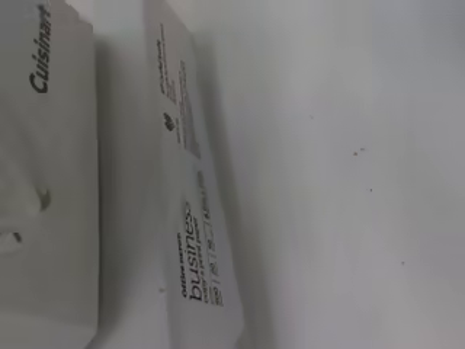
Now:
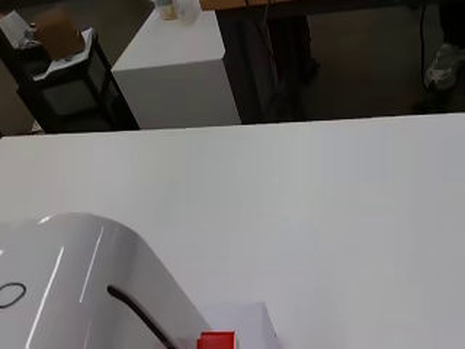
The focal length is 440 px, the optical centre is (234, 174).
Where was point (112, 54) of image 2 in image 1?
out of view
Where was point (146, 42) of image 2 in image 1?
out of view
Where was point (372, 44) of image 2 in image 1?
out of view
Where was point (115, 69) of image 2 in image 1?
out of view
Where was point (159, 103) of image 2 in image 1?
out of view
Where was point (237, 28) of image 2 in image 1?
out of view
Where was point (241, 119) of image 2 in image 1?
out of view
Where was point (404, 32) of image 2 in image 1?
out of view
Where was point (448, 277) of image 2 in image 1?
out of view
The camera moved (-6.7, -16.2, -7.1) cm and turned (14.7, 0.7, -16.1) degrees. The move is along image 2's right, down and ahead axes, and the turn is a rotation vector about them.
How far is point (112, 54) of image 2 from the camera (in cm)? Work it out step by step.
Match in image 1: out of view, so can't triangulate
Depth by eye: about 258.7 cm
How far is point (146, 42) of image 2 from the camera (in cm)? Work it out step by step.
Match in image 1: out of view, so can't triangulate
Depth by eye: about 153.2 cm
